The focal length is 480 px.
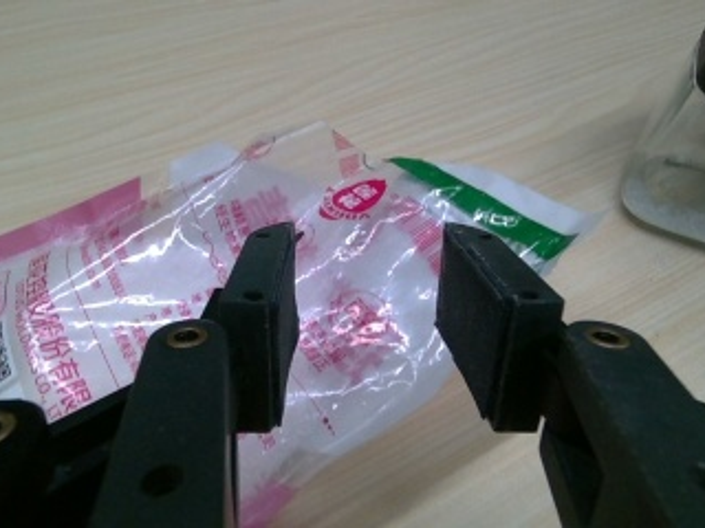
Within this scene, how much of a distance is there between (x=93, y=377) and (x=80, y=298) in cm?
2.8

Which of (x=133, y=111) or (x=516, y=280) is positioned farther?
(x=133, y=111)

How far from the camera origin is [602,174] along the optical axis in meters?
0.258

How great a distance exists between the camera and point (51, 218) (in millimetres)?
192

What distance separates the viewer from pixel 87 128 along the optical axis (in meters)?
0.263

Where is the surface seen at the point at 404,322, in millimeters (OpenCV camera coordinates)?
(17, 19, 156)

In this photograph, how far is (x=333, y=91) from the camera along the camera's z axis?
29.7 centimetres

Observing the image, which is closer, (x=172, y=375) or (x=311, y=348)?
(x=172, y=375)

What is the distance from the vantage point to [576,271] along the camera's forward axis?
215mm

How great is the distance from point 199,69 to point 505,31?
0.225 metres

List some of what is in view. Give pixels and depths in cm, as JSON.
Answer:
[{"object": "bag", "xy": [91, 298], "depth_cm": 14.9}]

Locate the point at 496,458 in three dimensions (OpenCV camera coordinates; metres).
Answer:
(0.048, 0.066, 0.162)

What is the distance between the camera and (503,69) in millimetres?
325

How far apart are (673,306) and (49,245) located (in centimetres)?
25.5

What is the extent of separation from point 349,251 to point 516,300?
0.097 m

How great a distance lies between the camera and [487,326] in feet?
0.281

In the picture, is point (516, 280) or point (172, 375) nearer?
point (172, 375)

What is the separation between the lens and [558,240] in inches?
6.22
